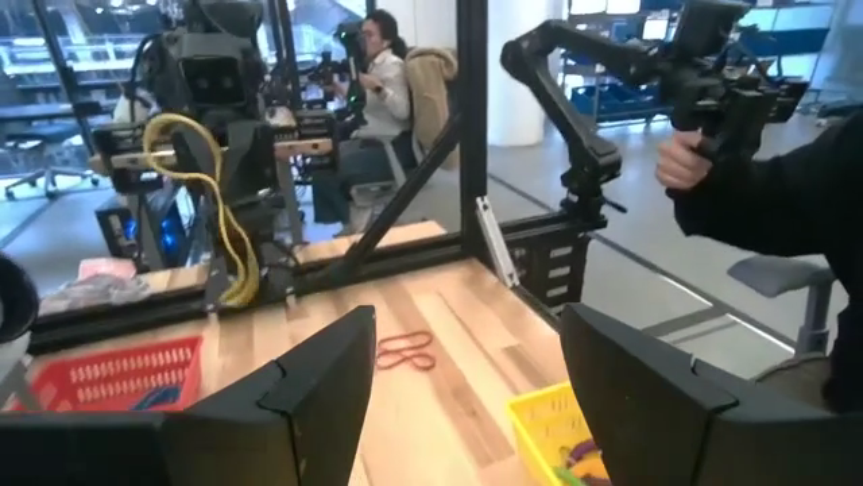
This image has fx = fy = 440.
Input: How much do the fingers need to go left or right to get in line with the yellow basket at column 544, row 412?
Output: Should be 8.8 cm right.
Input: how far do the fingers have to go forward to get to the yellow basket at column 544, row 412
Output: Roughly 22.2 cm ahead of the tips.
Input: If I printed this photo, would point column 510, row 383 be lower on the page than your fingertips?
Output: Yes.
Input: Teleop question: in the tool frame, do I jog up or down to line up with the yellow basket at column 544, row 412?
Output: Shift down.
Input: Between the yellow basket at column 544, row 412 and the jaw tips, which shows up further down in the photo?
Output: The yellow basket at column 544, row 412 is further down in the photo.
